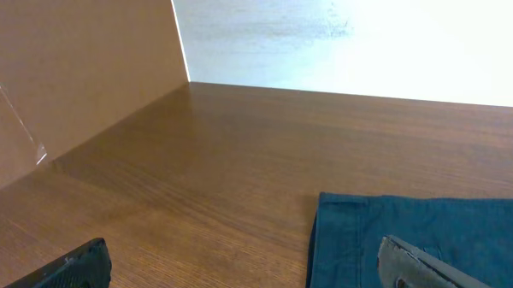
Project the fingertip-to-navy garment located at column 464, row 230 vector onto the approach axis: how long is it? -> 0.144 meters
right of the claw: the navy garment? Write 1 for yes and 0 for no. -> 1
